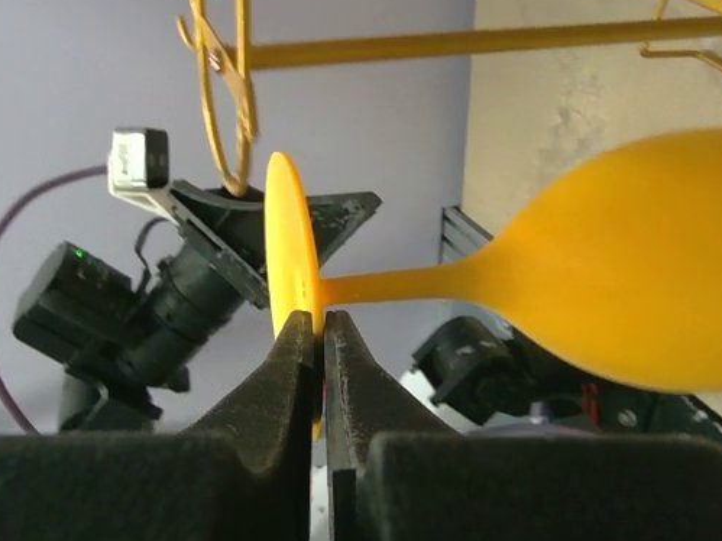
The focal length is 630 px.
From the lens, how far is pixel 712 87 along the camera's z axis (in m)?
0.423

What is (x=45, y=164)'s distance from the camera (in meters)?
0.653

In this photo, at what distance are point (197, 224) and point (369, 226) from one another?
45.6cm

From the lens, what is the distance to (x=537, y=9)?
0.587m

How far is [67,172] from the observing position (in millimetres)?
664

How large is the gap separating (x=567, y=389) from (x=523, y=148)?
0.245m

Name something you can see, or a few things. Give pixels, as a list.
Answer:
- yellow wine glass (715, 259)
- wine glass rack (512, 39)

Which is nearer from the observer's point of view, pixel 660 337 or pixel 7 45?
pixel 660 337

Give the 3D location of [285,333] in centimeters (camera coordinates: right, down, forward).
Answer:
(-1.5, 1.2, 12.4)

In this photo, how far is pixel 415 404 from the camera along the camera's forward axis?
0.090 m

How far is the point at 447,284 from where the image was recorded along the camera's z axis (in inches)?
6.36

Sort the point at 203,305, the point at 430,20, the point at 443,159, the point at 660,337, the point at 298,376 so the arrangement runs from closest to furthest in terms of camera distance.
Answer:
the point at 298,376, the point at 660,337, the point at 203,305, the point at 430,20, the point at 443,159

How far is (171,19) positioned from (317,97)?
0.587 ft

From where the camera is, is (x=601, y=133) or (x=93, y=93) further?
(x=93, y=93)

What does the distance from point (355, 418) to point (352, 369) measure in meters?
0.020

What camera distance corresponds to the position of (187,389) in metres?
0.469

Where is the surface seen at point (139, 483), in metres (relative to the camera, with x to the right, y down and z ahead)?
(-0.012, 0.011, 0.033)

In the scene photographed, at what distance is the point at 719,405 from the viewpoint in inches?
18.26
